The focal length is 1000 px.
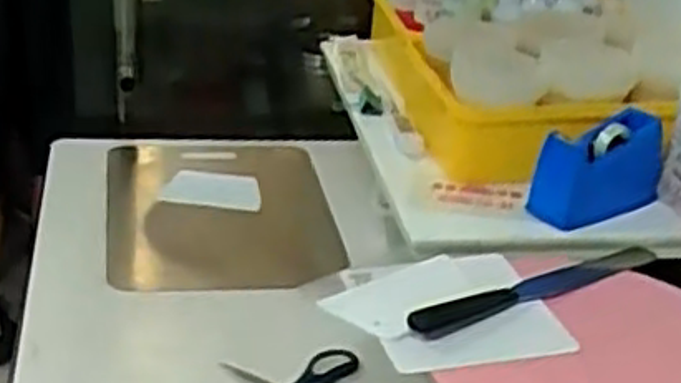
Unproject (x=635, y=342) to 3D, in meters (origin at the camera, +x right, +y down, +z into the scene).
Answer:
(0.241, 0.125, 0.848)

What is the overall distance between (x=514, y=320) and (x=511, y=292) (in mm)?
38

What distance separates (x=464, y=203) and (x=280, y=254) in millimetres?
351

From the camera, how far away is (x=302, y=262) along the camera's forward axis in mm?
1358

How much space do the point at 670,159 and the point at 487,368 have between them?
344 millimetres

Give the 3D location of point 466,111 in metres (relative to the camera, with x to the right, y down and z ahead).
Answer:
(0.129, -0.081, 1.083)

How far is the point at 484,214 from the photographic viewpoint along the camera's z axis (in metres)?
1.07

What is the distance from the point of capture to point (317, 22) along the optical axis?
256.5 cm

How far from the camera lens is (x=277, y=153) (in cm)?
149.6

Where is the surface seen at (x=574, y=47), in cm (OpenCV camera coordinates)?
(26.0, -15.9, 119.3)

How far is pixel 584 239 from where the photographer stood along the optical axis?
3.373 ft

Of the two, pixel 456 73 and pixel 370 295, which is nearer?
pixel 370 295

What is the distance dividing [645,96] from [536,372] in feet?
1.27

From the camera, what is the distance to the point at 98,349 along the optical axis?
0.99 m

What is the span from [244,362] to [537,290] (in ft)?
0.94

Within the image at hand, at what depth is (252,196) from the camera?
1.35 metres

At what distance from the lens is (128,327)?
1.02 metres

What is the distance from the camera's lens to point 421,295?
2.828 ft

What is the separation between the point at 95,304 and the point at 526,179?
1.551 ft
